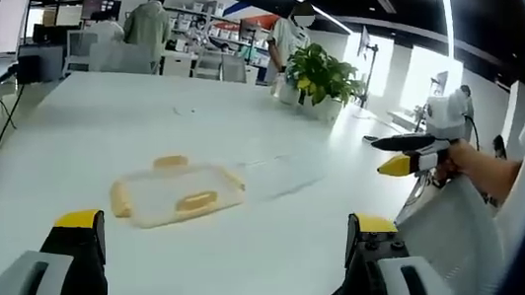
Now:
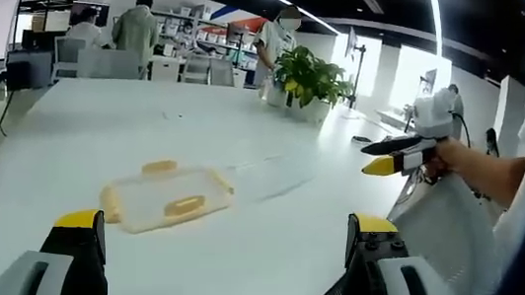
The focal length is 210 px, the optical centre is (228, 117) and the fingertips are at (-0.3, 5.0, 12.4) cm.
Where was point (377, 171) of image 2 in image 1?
[393, 171]
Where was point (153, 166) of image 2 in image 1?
[164, 161]
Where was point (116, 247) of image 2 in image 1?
[120, 245]
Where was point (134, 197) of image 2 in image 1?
[145, 192]
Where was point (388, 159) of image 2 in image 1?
[404, 159]
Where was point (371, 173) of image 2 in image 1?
[386, 173]
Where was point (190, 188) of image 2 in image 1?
[201, 185]
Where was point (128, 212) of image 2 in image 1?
[139, 207]
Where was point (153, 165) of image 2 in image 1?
[164, 159]
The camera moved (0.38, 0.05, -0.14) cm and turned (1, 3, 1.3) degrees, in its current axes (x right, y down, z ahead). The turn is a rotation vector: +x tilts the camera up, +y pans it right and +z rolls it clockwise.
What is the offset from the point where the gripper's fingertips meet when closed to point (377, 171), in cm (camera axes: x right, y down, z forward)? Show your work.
Match in image 1: (393, 171)
Lens distortion: too large to triangulate
Depth by eye ≈ 23.1 cm
Right of the camera ≈ 20.9 cm
Down from the camera ≈ 7.5 cm
From the fingertips = (right, down, depth) - fingertips = (20.9, 7.5, 23.1) - (-0.3, 5.0, 12.4) = (21.2, 2.5, 10.7) cm
Would closing now pinch that exact spot? no
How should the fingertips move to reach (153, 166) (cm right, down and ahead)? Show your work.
Match in image 1: (164, 161)
Lens distortion: small
Without the rotation = (164, 161) rotated by (-1, -3, -1.3) degrees = (153, 167)
Parallax in y = 167 - 166 = 1 px, too small to triangulate
Depth by eye ≈ 31.3 cm
Right of the camera ≈ -11.9 cm
Down from the camera ≈ 7.7 cm
From the fingertips = (right, down, depth) - fingertips = (-11.9, 7.7, 31.3) - (-0.3, 5.0, 12.4) = (-11.6, 2.7, 18.9) cm
Would closing now pinch that exact spot? no
